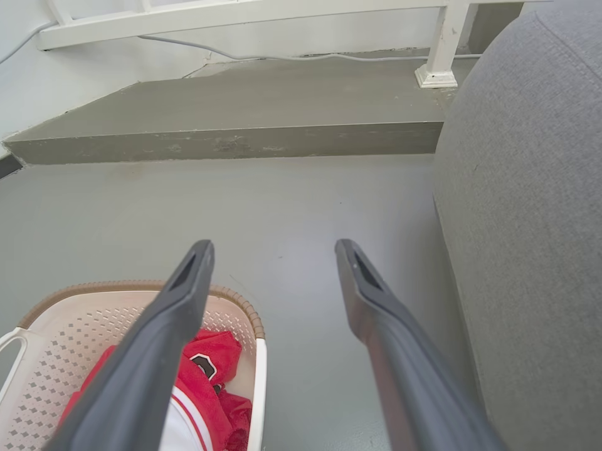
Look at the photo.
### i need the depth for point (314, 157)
0.655 meters

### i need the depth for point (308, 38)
0.797 meters

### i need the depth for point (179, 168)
0.662 meters

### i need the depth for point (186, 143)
0.647 meters

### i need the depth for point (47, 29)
0.584 meters

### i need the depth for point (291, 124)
0.611 meters

